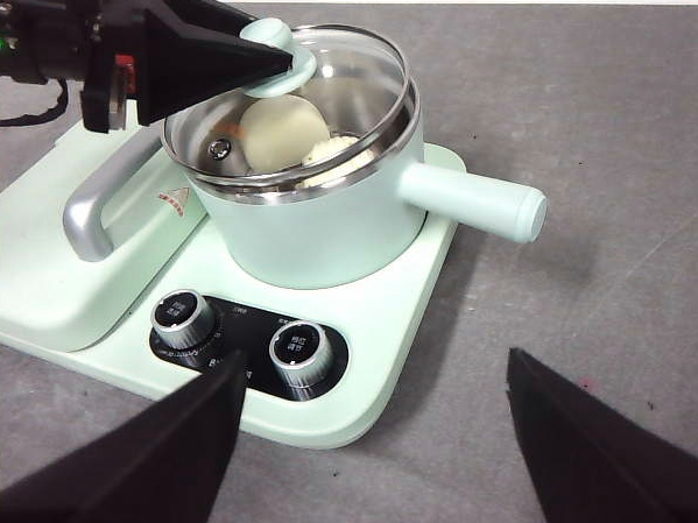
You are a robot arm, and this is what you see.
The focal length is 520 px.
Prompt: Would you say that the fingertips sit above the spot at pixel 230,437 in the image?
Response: yes

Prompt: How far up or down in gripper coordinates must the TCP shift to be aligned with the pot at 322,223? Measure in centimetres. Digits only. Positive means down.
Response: 2.7

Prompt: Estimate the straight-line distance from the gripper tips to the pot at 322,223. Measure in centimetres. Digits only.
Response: 18.5

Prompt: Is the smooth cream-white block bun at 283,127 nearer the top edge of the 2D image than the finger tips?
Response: yes

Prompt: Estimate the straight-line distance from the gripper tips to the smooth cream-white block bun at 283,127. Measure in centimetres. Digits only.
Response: 27.0

